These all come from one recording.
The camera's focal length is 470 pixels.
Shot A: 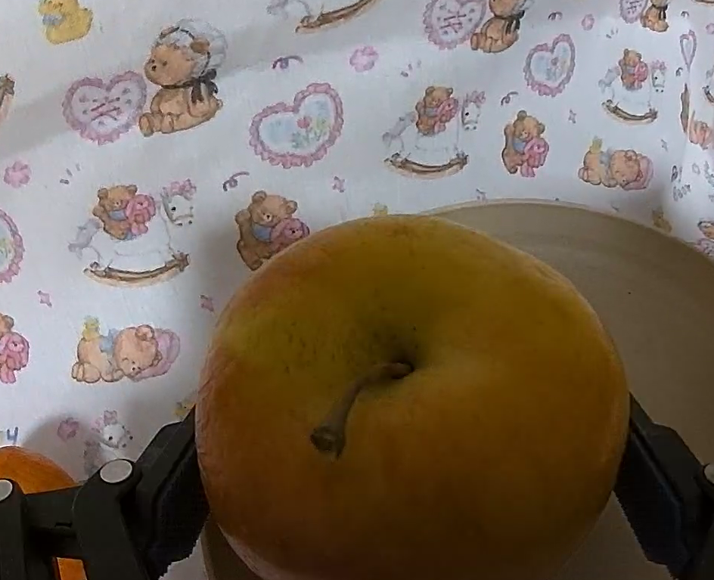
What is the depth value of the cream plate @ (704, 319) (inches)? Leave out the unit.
5.4
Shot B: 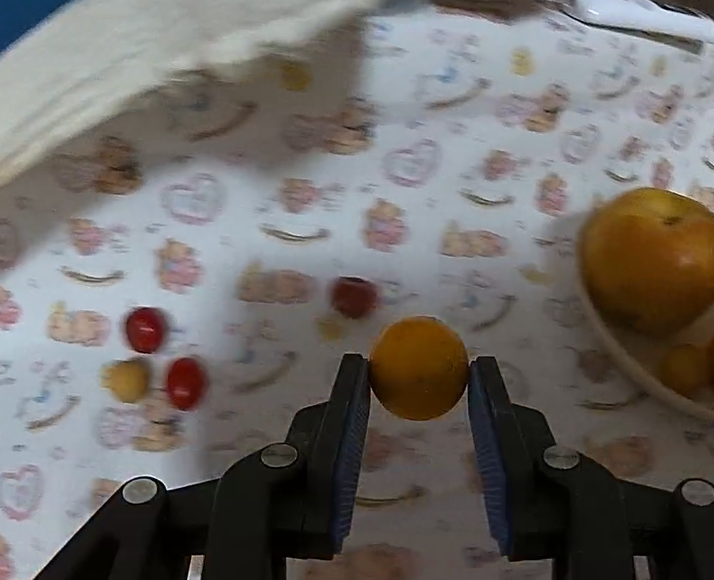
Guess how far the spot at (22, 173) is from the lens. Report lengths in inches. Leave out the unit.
7.9
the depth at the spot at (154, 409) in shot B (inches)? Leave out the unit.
8.8
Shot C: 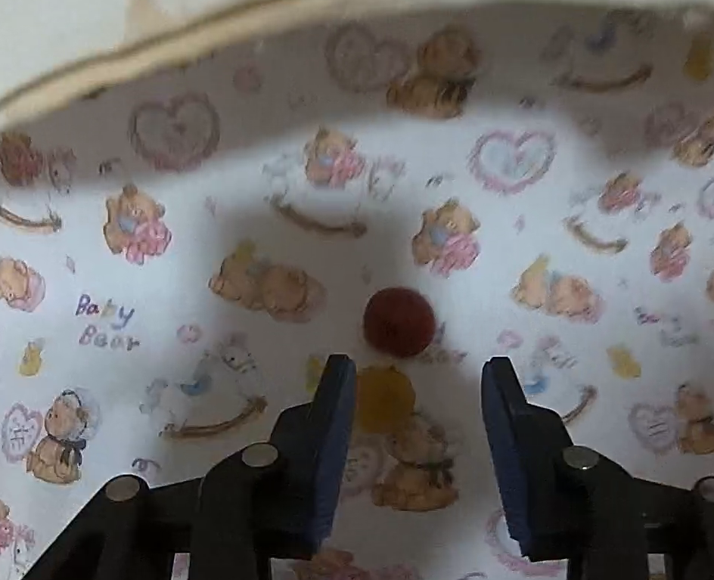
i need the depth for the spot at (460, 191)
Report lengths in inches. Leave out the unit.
7.2
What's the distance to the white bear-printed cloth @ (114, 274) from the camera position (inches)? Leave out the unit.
7.2
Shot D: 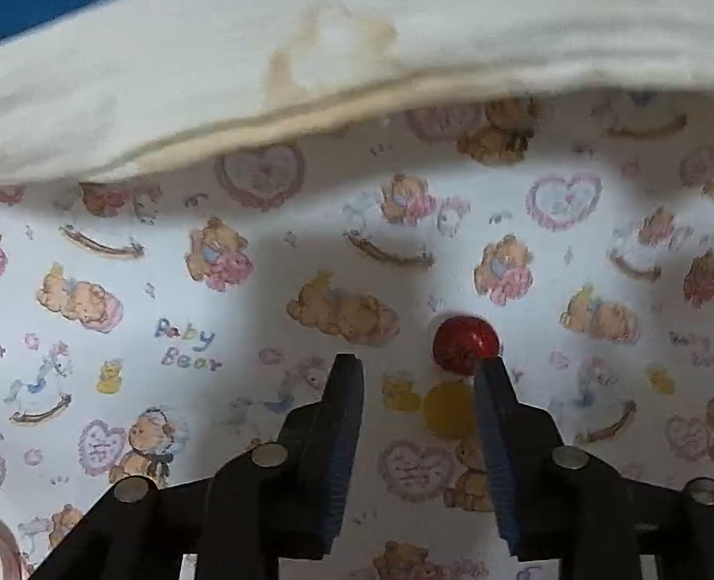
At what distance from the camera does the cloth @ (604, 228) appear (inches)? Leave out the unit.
7.9
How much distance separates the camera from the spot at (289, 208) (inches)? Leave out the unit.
7.5
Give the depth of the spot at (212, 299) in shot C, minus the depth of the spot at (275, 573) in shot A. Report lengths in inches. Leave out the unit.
4.7
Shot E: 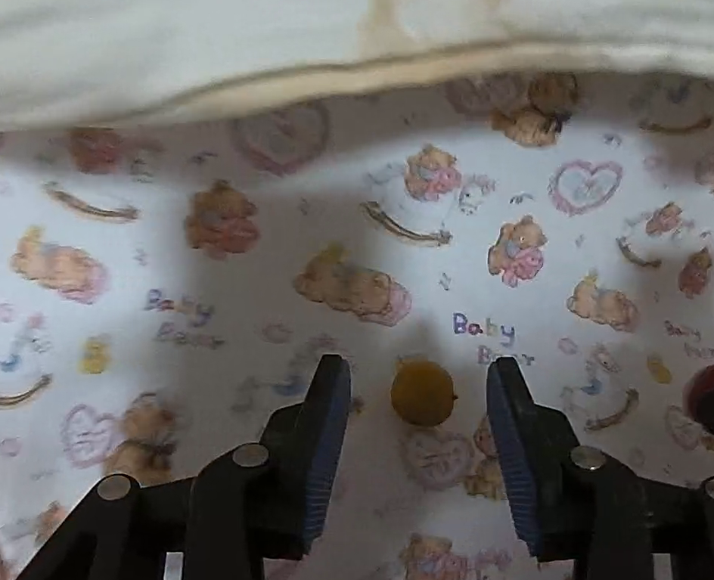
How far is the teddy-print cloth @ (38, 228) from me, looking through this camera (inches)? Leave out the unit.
6.4
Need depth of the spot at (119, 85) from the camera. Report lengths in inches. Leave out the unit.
2.8
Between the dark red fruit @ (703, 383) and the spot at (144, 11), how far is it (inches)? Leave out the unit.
7.9
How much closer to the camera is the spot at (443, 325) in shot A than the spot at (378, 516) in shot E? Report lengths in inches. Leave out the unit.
2.8
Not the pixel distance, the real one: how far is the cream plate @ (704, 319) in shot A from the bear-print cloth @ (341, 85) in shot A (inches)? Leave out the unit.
6.4
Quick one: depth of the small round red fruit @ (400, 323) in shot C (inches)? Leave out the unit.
6.6
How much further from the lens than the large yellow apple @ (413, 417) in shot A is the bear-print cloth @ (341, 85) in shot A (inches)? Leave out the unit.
3.6
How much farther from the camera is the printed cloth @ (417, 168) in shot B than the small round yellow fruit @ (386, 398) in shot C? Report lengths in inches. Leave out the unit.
4.5
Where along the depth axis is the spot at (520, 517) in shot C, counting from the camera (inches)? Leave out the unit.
2.8
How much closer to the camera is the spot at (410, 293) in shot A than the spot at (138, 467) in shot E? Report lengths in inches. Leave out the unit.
2.5
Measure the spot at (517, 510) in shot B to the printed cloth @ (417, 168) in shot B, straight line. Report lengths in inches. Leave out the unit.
9.4
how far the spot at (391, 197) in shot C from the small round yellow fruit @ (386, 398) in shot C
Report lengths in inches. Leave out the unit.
3.1
